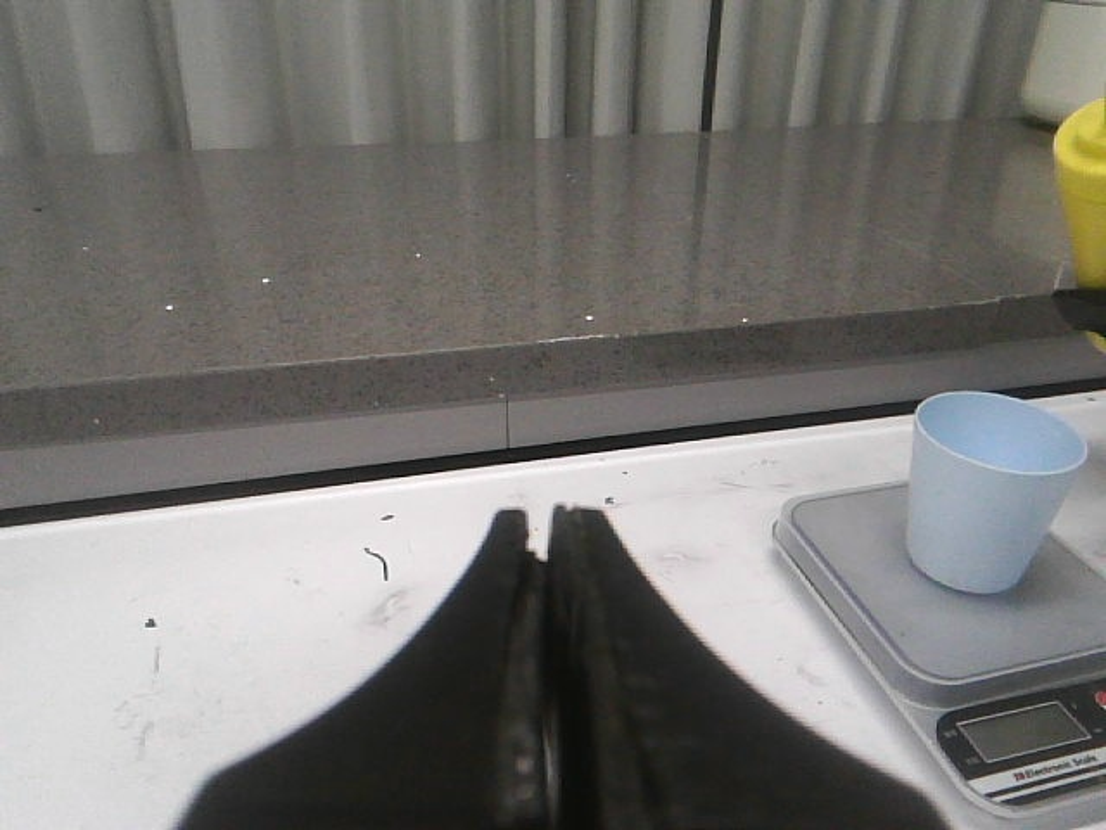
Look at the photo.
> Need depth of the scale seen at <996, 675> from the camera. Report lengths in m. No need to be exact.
0.39m
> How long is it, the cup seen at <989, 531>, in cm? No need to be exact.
10cm
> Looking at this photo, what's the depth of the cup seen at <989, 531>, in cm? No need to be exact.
41cm
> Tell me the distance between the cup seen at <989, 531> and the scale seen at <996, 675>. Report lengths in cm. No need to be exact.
7cm
